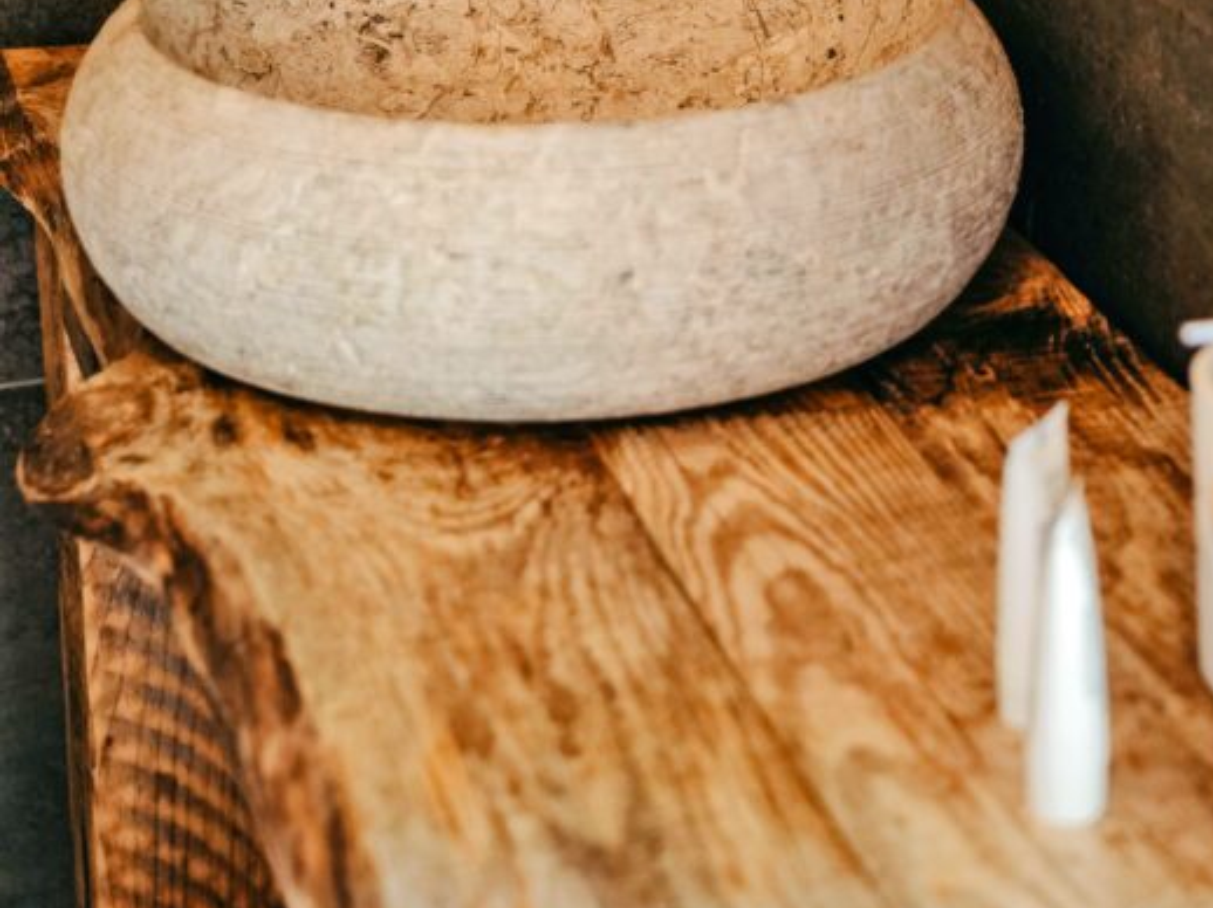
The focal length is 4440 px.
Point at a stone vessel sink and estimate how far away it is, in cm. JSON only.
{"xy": [539, 153], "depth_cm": 155.3}
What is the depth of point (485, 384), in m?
1.56
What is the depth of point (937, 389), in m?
1.64
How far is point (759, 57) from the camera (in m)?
1.85
